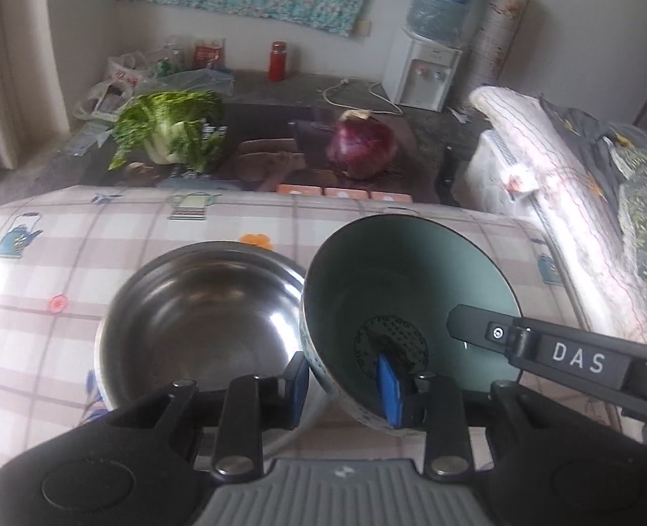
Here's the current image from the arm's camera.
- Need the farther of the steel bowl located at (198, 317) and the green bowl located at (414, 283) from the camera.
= steel bowl
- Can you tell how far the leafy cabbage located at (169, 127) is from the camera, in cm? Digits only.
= 42.9
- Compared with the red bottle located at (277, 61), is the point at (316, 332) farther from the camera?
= No.
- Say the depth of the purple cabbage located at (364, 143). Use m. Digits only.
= 0.457
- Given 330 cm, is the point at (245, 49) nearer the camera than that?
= Yes.
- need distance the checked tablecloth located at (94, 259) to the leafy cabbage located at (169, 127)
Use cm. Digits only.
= 21.3
